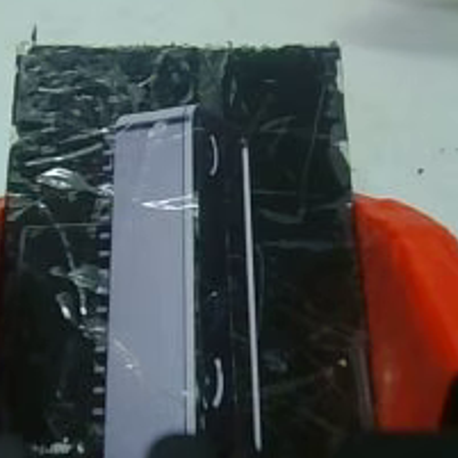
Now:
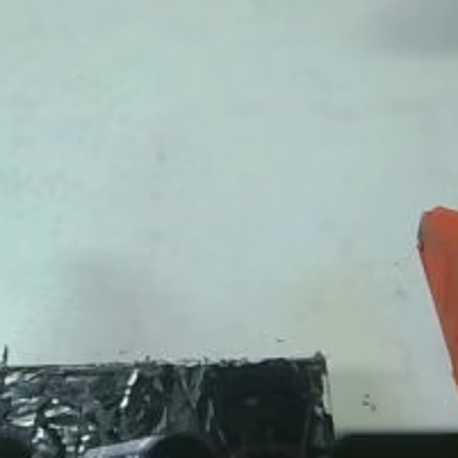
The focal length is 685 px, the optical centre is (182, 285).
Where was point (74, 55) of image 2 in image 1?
out of view
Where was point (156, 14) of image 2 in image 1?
out of view
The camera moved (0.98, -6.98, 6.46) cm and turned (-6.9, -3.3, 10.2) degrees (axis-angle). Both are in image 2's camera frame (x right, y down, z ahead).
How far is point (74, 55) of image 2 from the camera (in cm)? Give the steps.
Same point in image 1: out of view, so can't triangulate
Depth by eye ≈ 15.0 cm
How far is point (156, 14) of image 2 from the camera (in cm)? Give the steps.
Same point in image 1: out of view, so can't triangulate
Depth by eye ≈ 15.6 cm
